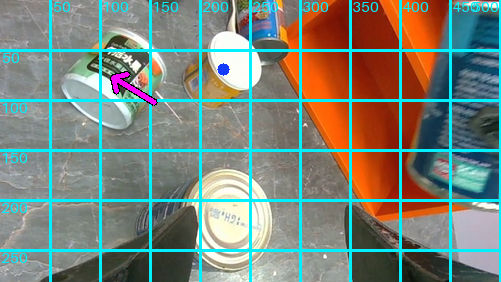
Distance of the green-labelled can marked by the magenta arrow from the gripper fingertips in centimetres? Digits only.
20.8

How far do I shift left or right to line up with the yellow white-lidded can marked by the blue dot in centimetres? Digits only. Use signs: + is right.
-5.0

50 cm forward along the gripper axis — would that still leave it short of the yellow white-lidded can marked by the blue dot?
no

